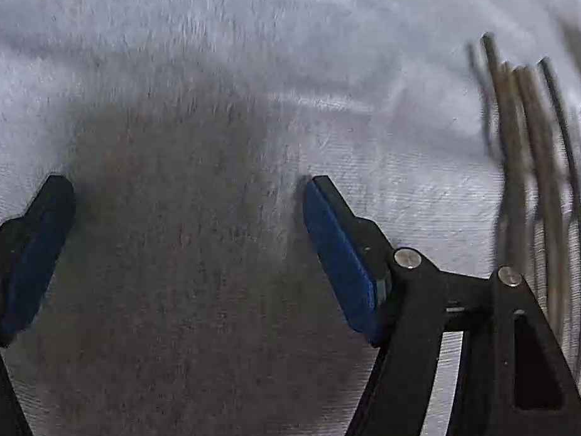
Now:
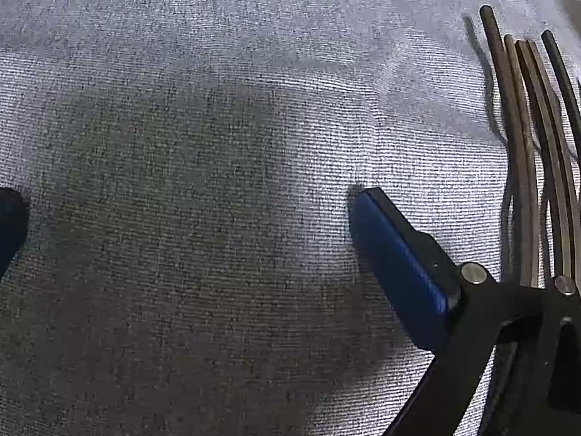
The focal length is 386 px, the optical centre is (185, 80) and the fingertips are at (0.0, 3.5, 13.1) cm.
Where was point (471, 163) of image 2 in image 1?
[468, 181]
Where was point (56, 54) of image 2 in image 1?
[83, 64]
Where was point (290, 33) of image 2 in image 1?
[304, 54]
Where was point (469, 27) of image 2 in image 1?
[471, 54]
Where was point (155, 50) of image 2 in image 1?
[179, 65]
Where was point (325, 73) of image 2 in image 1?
[335, 93]
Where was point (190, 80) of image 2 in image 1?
[212, 94]
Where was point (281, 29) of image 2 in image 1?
[295, 50]
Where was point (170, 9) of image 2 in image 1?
[192, 25]
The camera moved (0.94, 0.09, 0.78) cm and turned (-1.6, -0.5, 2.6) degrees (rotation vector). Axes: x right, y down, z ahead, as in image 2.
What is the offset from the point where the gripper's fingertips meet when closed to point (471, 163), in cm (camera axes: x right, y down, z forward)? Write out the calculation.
Match in image 1: (468, 181)
Lens distortion: too large to triangulate
Depth: about 11.5 cm
Right of the camera: about 10.9 cm
Down from the camera: about 3.2 cm
From the fingertips = (right, down, depth) - fingertips = (10.9, 3.2, 11.5) - (0.0, 3.5, 13.1) = (10.9, -0.3, -1.6) cm
Between the fingers? no
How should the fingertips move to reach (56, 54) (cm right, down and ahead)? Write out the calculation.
Match in image 1: (83, 64)
Lens distortion: too large to triangulate
Depth: about 14.5 cm
Right of the camera: about -5.0 cm
Down from the camera: about -1.0 cm
From the fingertips = (right, down, depth) - fingertips = (-5.0, -1.0, 14.5) - (0.0, 3.5, 13.1) = (-5.0, -4.5, 1.4) cm
Between the fingers? no
